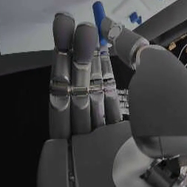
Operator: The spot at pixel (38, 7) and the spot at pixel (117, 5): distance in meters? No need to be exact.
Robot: 0.16
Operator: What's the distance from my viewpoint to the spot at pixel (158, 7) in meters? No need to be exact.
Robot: 0.20
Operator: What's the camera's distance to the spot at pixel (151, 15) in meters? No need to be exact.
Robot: 0.24
